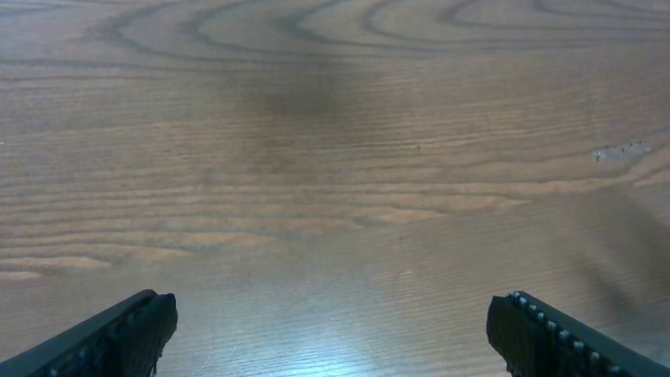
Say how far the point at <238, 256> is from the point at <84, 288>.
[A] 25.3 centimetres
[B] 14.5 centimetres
B
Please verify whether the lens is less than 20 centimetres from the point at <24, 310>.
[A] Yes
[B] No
B
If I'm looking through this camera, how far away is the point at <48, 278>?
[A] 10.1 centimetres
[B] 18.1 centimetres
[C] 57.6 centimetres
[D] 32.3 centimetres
D
